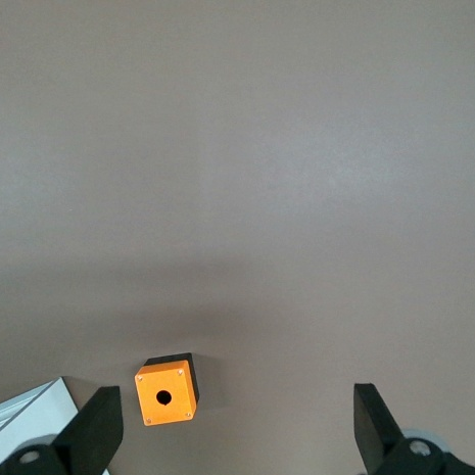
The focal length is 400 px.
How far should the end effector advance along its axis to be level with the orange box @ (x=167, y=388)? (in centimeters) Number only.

38.3

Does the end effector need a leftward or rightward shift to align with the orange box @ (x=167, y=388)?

left

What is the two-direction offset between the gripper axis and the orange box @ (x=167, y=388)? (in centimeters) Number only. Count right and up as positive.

[-12.5, -18.9]

